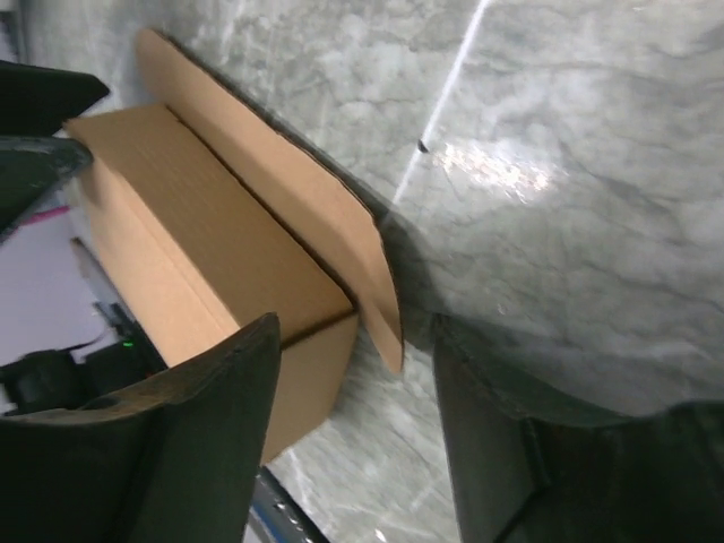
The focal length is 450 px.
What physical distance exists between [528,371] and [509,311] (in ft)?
0.063

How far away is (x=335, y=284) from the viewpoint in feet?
0.582

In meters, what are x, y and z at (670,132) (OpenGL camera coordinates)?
(0.058, 0.026, -0.085)

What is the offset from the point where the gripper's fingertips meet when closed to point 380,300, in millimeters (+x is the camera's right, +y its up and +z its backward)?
(9, 7, -14)

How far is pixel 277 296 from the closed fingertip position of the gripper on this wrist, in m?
0.035

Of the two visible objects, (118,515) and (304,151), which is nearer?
(118,515)

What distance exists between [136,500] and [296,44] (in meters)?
0.146

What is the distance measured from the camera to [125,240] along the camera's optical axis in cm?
22.0

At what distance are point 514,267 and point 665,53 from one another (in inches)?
2.30

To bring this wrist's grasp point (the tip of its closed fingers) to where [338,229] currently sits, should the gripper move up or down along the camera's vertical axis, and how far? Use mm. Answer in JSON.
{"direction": "up", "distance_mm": 34}

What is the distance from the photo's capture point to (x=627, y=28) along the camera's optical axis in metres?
0.085

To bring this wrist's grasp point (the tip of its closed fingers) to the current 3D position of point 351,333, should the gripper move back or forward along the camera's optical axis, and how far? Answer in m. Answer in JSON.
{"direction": "forward", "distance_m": 0.033}

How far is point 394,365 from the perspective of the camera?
0.174m

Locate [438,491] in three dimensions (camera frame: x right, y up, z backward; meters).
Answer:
(0.029, -0.094, -0.188)

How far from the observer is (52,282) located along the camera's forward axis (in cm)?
73.2

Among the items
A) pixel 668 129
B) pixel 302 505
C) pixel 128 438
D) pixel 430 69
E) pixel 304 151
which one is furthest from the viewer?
pixel 302 505

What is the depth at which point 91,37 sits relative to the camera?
316 millimetres

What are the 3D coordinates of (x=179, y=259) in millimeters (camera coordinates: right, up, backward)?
(-75, 4, -174)

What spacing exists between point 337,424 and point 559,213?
6.82 inches

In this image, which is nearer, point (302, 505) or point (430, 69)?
point (430, 69)

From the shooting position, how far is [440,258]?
14.1cm

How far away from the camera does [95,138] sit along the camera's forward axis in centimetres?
21.2

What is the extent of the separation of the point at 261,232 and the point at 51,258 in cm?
70.8

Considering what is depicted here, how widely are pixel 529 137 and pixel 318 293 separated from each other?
0.318 ft

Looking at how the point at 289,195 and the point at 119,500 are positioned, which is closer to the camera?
the point at 119,500

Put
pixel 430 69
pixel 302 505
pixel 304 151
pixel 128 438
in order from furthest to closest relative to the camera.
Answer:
pixel 302 505
pixel 304 151
pixel 430 69
pixel 128 438

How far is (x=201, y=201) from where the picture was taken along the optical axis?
0.194 meters
